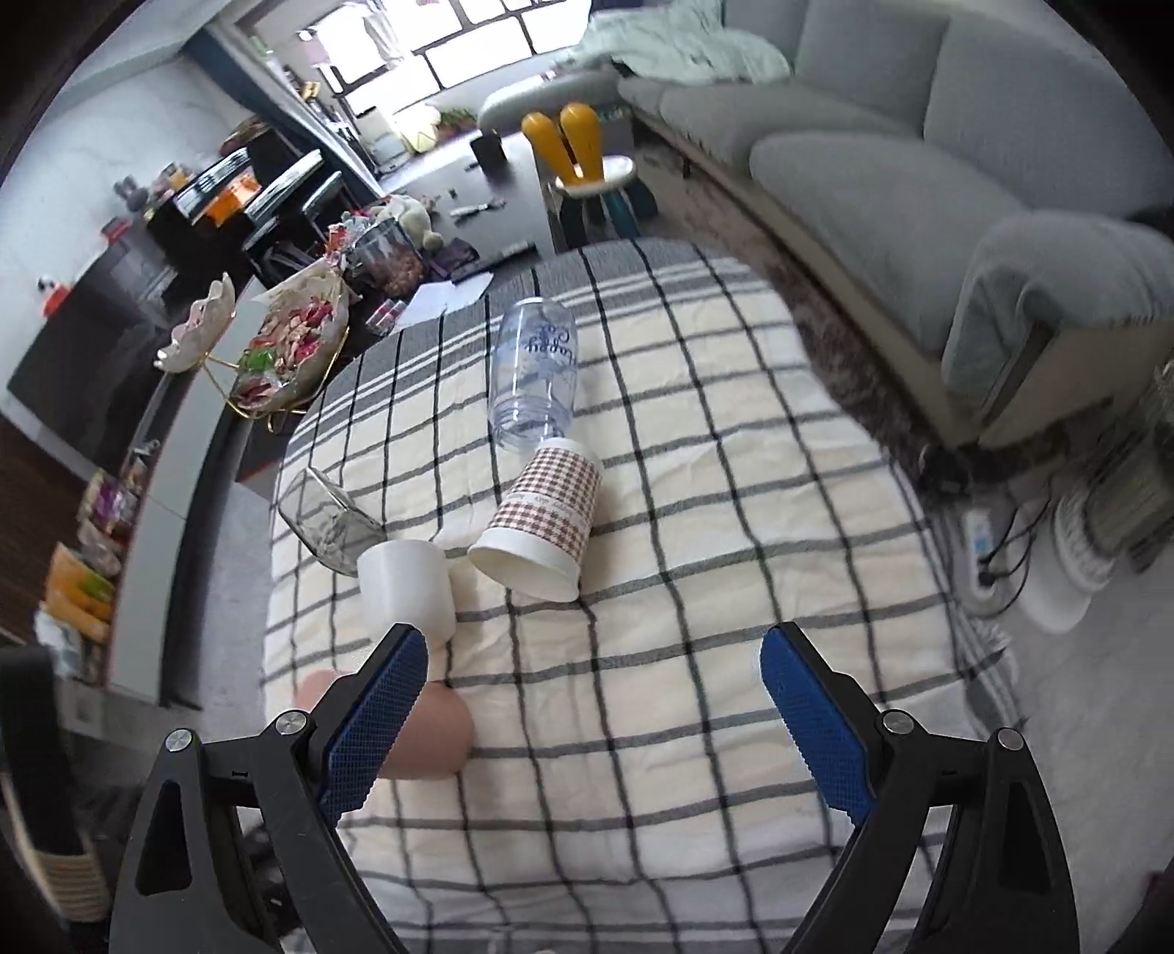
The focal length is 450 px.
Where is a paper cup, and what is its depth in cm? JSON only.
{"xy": [532, 544], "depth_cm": 25.4}
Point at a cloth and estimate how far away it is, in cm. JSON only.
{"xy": [633, 796], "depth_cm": 23.2}
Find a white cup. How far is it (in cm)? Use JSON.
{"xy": [405, 584], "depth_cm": 27.9}
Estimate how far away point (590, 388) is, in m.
0.381
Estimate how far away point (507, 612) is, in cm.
30.9
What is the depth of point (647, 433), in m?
0.345
